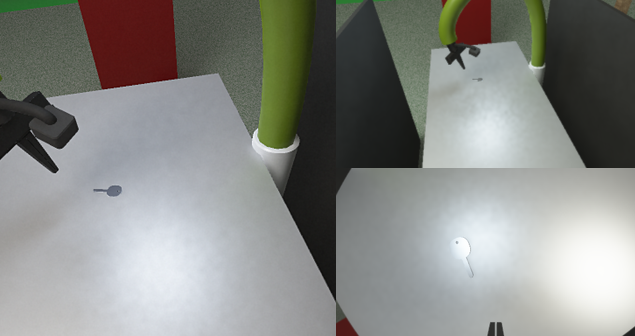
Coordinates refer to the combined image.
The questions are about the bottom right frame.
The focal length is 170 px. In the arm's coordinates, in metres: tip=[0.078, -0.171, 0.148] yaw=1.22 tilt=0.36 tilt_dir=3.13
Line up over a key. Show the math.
Key: at (461, 252)
Going straight down, the gripper lands at: (505, 286)
Offset right in the image ≈ -0.056 m
Offset up in the image ≈ 0.043 m
Image right, in the arm's axes = (cos(yaw), sin(yaw)) = (cos(1.22), sin(1.22)) = (0.344, 0.939)
Image up, in the arm's axes = (-sin(yaw), cos(yaw)) = (-0.939, 0.344)
Move = offset right · image right + offset up · image up = -0.056 · (0.344, 0.939) + 0.043 · (-0.939, 0.344) = (-0.060, -0.038) m
Goal = tip + move = (0.078, -0.171) + (-0.060, -0.038) = (0.018, -0.209) m
Distance to move = √((-0.060)² + (-0.038)²) = 0.071 m
Lined up to begin with (within 0.02 m)? 0.071 ≥ 0.02, so no
